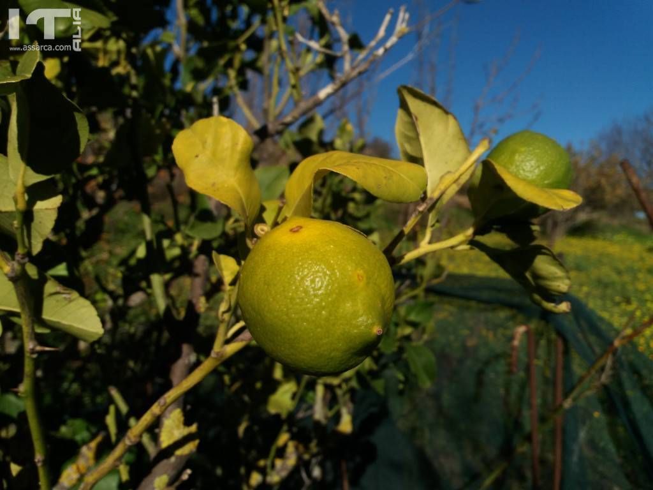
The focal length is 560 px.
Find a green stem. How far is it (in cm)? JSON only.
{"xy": [437, 195], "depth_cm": 25.4}
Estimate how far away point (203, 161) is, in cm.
24.0
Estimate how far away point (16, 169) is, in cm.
23.4
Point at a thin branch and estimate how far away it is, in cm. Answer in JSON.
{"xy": [338, 78], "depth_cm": 41.9}
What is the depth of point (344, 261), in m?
0.216
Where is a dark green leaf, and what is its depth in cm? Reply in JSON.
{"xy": [44, 129], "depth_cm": 23.6}
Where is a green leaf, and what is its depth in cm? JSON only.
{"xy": [358, 171], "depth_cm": 20.2}
